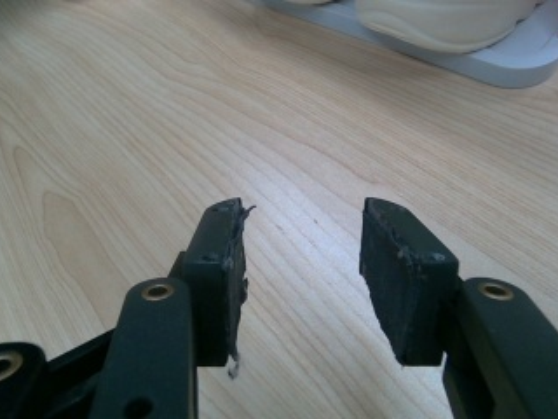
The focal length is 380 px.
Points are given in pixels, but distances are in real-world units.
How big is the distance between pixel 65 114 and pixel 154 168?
10.1 centimetres

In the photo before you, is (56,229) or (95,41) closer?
(56,229)

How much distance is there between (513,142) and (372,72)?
86 mm

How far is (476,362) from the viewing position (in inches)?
2.56

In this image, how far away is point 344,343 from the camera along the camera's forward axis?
15.0 cm

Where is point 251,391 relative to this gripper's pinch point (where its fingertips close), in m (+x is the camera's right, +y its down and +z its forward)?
(-0.018, 0.065, 0.036)

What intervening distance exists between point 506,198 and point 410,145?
1.95 inches

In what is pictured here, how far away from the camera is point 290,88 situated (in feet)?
0.755

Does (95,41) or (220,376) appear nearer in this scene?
(220,376)

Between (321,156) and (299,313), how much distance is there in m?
0.083

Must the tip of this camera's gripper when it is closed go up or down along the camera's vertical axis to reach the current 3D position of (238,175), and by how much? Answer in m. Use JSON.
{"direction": "up", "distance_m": 0.025}

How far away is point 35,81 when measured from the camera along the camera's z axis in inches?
11.68

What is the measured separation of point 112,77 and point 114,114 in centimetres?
4.1

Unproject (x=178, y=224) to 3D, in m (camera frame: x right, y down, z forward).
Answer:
(-0.052, 0.008, 0.196)

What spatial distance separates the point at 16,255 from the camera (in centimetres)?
20.9

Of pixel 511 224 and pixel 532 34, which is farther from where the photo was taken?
pixel 532 34

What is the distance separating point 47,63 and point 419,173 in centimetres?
30.2

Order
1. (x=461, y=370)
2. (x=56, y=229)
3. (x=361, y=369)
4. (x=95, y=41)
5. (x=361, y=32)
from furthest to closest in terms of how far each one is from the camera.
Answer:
(x=95, y=41) > (x=361, y=32) > (x=56, y=229) > (x=361, y=369) > (x=461, y=370)

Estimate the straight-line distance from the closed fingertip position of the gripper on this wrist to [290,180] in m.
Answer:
0.086

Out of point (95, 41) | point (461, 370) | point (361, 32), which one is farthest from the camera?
point (95, 41)

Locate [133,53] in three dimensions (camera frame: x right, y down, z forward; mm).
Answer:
(-111, -119, 286)

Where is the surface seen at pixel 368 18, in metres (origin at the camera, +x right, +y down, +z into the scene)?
(0.048, -0.102, 0.203)

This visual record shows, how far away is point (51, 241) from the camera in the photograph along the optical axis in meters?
0.209

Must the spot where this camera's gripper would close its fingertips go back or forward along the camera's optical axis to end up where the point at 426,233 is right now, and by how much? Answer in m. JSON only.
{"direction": "back", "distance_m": 0.030}

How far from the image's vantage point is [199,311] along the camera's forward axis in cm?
7.5

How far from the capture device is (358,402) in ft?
0.456

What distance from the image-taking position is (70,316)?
0.182 m
